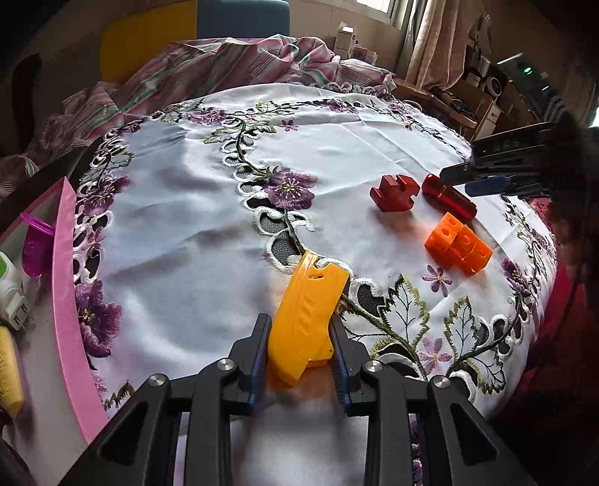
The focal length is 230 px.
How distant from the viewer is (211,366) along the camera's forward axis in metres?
0.073

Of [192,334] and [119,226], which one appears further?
[119,226]

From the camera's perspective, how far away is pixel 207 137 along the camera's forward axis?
238 mm

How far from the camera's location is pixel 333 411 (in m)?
0.098

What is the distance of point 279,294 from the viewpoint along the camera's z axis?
0.136 metres

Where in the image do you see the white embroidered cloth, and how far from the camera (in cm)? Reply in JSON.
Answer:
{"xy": [180, 209], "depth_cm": 16.4}

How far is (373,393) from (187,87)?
0.650m

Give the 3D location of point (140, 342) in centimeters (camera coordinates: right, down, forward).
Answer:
(-8.8, 4.6, 10.1)

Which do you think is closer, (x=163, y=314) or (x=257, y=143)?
(x=163, y=314)

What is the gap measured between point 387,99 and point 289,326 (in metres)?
0.654

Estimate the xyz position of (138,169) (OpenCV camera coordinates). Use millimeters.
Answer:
(-172, -100, 190)

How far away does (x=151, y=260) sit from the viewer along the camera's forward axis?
0.440ft

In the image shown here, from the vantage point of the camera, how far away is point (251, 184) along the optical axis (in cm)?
19.4

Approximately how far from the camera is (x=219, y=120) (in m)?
0.270

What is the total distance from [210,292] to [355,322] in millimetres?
88

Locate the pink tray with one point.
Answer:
(67,299)

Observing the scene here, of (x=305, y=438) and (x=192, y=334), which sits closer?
(x=305, y=438)

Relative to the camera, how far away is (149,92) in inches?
15.12

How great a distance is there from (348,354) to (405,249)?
0.120 m
